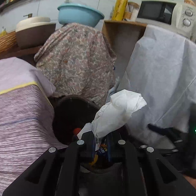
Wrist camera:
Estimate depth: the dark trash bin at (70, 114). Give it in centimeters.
Roughly 42.2 cm from the viewpoint.
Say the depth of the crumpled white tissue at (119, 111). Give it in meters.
0.090 m.
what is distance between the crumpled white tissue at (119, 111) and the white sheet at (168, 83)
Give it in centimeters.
Roughly 30.1 cm.
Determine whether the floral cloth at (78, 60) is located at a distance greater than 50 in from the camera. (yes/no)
No
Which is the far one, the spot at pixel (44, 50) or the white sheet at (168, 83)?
The spot at pixel (44, 50) is more distant.
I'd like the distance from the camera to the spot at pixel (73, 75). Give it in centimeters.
The depth is 57.6 cm.
